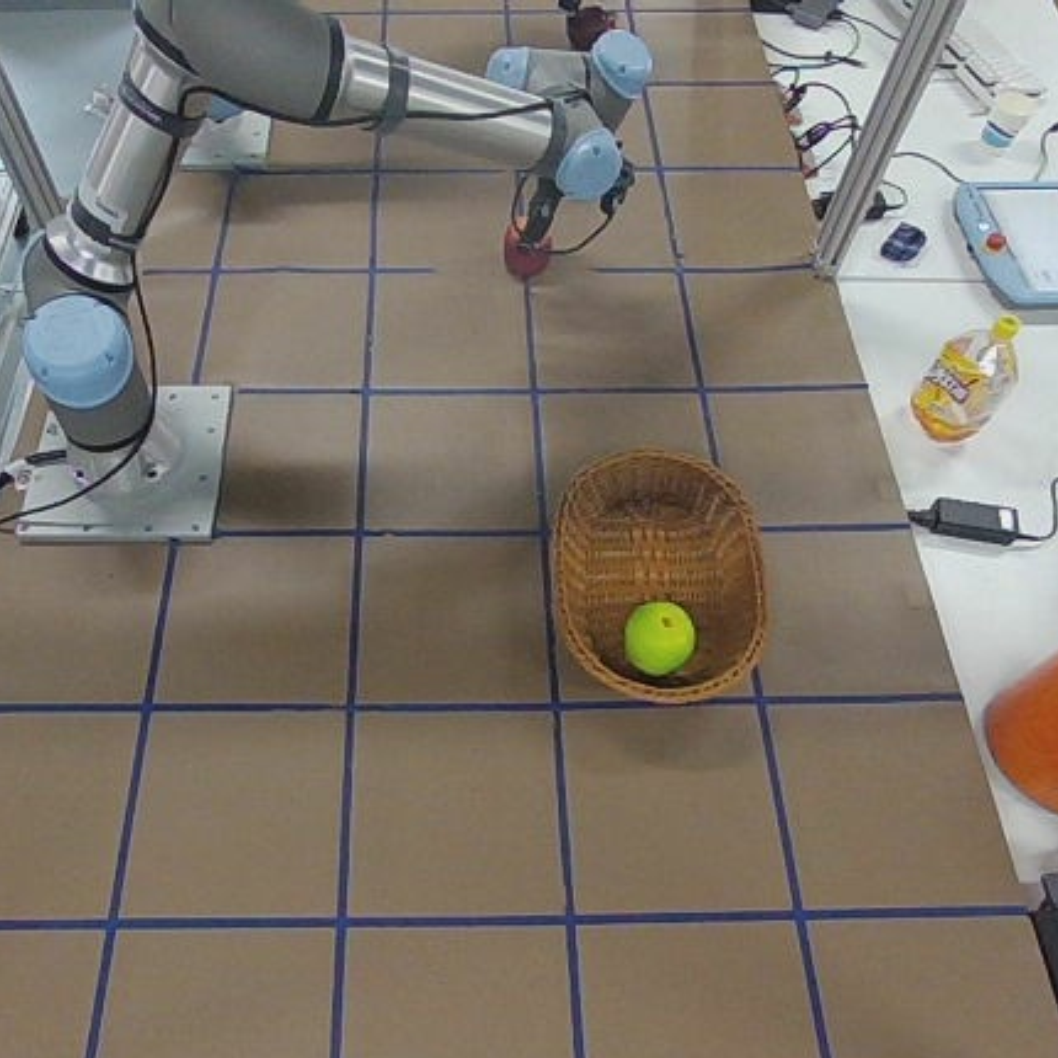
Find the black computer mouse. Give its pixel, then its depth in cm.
(906, 242), 152.2 cm
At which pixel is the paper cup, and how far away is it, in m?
(1010, 109), 1.623 m
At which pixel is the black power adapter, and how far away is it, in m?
(968, 520), 1.256 m
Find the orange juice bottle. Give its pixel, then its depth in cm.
(968, 385), 126.3 cm
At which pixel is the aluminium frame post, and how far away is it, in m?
(923, 47), 1.101 m
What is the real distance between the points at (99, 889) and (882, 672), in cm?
91.8
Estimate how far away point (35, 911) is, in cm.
95.3
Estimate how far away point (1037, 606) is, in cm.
120.9
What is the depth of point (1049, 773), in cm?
101.9
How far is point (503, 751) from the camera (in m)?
1.04
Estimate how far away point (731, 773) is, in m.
1.02
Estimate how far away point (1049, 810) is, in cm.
106.5
